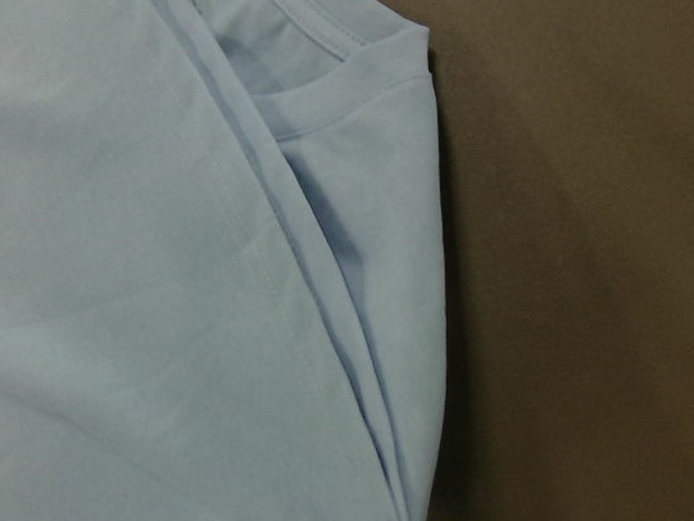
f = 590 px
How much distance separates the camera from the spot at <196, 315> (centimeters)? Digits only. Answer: 22.8
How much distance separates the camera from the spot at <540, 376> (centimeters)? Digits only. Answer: 18.7
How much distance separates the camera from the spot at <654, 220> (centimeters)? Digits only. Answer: 18.1
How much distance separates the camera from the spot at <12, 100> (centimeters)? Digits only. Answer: 26.7
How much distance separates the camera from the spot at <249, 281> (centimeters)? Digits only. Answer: 22.1
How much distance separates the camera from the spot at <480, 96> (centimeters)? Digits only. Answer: 20.1
